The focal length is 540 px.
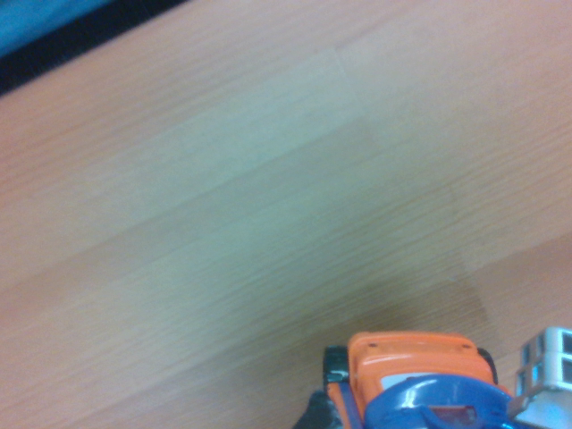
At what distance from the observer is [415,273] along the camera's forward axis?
0.666ft

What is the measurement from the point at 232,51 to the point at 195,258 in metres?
0.08

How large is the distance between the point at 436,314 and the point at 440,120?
0.07 m

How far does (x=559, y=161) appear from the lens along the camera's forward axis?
0.643 ft

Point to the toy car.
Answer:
(411, 385)

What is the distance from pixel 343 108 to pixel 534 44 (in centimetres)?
7.5

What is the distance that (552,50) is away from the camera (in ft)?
0.67

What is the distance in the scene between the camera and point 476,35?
205 millimetres

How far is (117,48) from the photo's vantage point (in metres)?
0.21

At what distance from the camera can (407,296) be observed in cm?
20.3

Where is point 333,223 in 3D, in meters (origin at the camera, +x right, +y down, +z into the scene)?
(0.017, 0.005, 0.202)

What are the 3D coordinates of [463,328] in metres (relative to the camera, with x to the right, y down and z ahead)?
(0.065, 0.044, 0.201)

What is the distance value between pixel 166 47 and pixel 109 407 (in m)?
0.14

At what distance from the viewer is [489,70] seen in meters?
0.20

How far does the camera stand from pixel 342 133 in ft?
0.67
